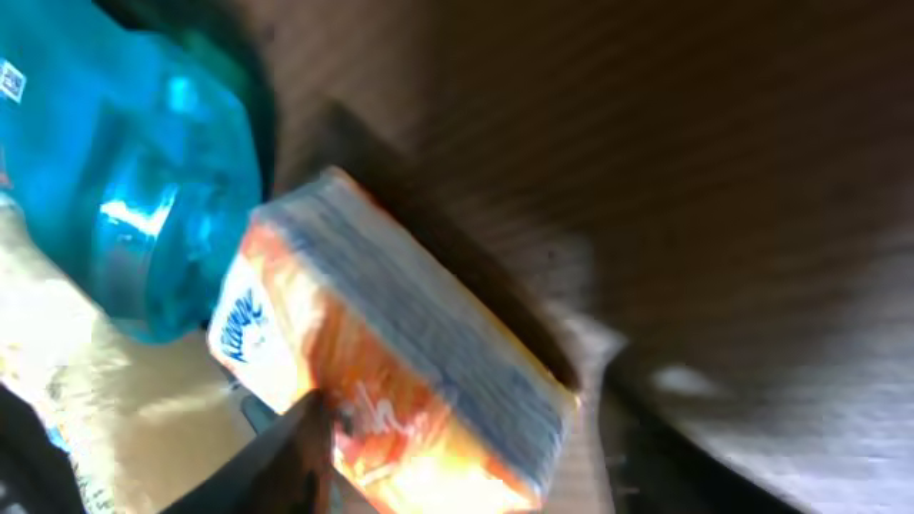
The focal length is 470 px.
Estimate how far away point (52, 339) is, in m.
0.136
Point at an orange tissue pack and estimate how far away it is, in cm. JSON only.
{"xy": [386, 386], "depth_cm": 8.2}
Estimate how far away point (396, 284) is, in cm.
8.7
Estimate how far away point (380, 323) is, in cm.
8.2
